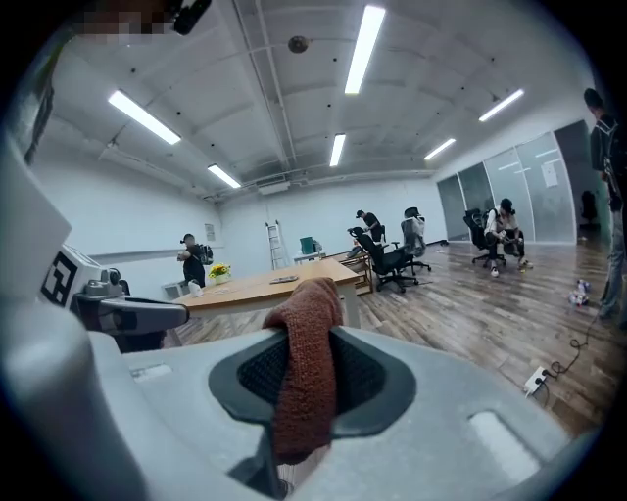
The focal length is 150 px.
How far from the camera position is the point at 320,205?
4.57 metres

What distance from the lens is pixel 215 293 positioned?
0.80 meters

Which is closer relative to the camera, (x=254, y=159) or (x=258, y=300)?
(x=258, y=300)

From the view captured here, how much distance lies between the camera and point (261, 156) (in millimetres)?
3253

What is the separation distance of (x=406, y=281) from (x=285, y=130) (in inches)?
151.51

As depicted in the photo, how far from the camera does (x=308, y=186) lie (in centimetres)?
456.1

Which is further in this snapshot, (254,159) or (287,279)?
(254,159)

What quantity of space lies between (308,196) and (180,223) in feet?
12.10

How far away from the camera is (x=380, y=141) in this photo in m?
3.76

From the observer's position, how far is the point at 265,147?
9.750ft

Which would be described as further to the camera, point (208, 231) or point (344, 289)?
point (208, 231)

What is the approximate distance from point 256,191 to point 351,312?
5.02 m

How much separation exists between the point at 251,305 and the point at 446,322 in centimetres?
155.5

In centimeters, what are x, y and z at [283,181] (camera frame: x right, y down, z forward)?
(-90.7, -202.2, 390.0)

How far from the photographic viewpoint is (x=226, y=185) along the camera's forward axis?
3.84 meters

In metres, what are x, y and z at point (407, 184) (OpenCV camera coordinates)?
(3.346, -2.503, 4.621)

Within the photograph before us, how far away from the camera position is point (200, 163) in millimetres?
2599
